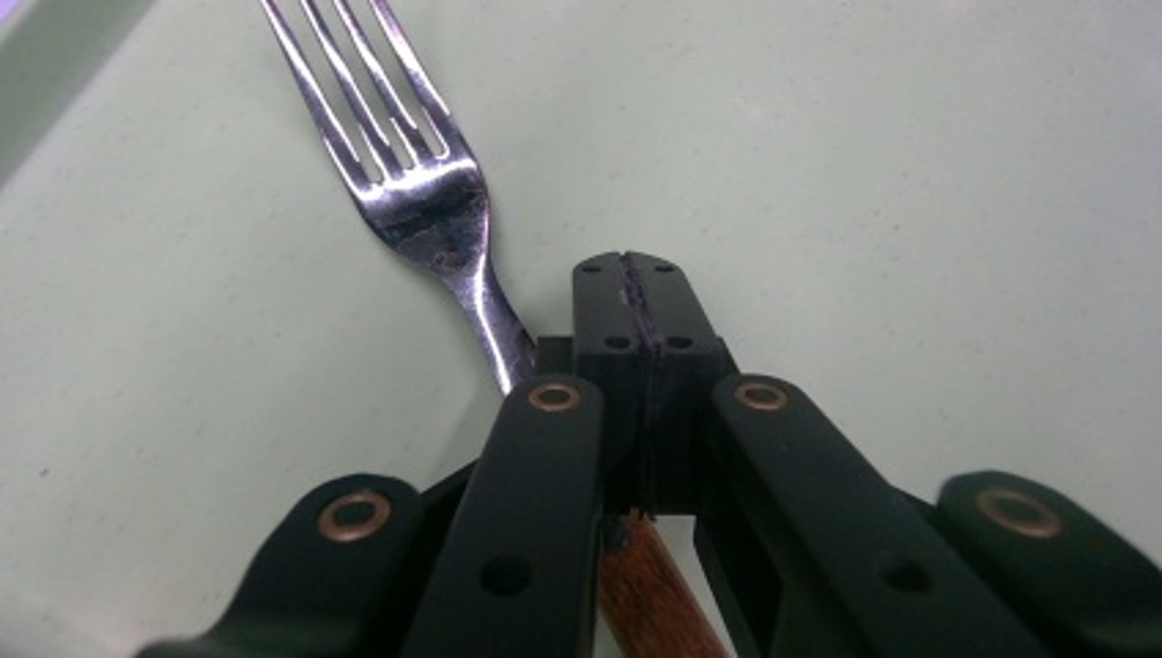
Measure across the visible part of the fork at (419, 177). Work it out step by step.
True span ~ 2.4 cm
Opposite edges: (360, 208), (469, 151)
Apparent span = sqrt((469 - 360)**2 + (208 - 151)**2) = 123 px
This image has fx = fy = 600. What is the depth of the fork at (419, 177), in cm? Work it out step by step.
Distance = focal length * true span / apparent span = 600 * 2.4 / 123 = 11.7 cm
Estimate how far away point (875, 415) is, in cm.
11.2
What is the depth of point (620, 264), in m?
0.11
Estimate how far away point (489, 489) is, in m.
0.06
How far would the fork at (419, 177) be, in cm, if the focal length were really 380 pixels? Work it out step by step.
Distance = focal length * true span / apparent span = 380 * 2.4 / 123 = 7.4 cm
